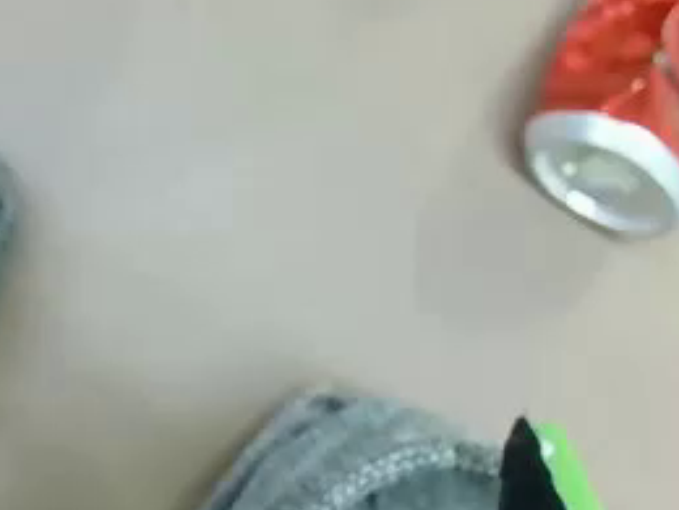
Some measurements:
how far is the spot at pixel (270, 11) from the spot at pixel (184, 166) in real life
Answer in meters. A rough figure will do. 0.05 meters.
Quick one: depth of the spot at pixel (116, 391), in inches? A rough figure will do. 10 inches.
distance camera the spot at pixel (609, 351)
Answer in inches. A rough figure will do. 11 inches.
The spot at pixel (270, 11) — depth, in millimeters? 262 millimeters.
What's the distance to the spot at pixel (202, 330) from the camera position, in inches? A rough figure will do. 10 inches.
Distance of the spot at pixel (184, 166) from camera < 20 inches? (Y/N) Y.
